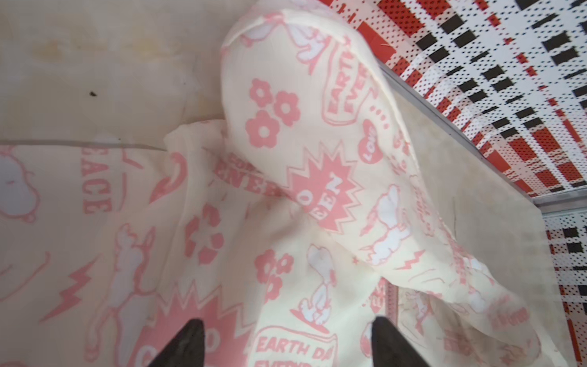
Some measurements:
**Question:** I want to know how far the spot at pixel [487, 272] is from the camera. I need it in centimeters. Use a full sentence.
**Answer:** The distance from the camera to the spot at pixel [487, 272] is 25.7 cm.

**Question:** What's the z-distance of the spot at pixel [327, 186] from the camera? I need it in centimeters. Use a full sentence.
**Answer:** In camera coordinates, the spot at pixel [327, 186] has a depth of 15.2 cm.

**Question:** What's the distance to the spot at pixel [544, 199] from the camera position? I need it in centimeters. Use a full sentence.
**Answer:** The estimated depth of the spot at pixel [544, 199] from the camera is 61.5 cm.

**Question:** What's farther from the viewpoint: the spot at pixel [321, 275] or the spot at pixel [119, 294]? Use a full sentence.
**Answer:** Comparing the spot at pixel [119, 294] and the spot at pixel [321, 275], the more distant object is the spot at pixel [321, 275].

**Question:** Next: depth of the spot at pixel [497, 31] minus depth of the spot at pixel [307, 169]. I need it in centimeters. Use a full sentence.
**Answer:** Subtracting the depth of the spot at pixel [307, 169] from that of the spot at pixel [497, 31] gives 19.1 cm.

